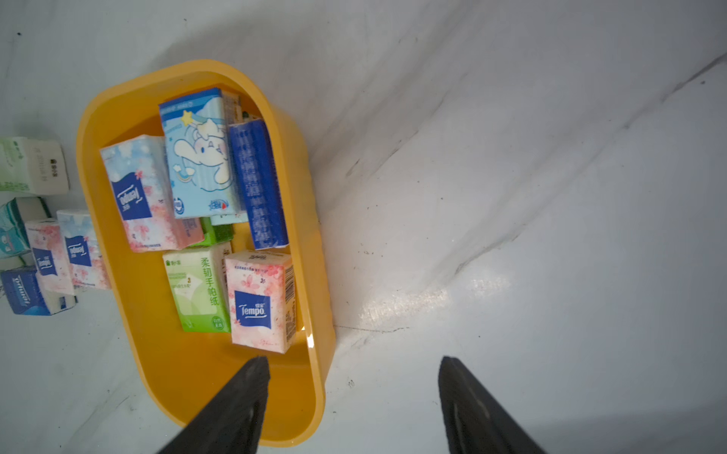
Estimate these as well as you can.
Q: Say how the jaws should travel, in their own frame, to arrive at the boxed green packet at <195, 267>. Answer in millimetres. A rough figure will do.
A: Measured from the fingertips in gripper coordinates, the boxed green packet at <195, 267> lies 135 millimetres to the left, 36 millimetres down and 114 millimetres forward.
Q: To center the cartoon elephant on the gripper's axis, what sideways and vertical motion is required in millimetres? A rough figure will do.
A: Go 92 millimetres to the left and 55 millimetres up.
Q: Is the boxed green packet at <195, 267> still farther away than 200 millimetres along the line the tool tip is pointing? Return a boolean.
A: False
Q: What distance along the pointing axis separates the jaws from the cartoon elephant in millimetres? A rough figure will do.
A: Still 96 millimetres.
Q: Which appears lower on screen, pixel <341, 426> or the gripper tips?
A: Pixel <341, 426> is lower in the photo.
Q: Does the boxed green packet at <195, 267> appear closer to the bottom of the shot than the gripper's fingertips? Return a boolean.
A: False.
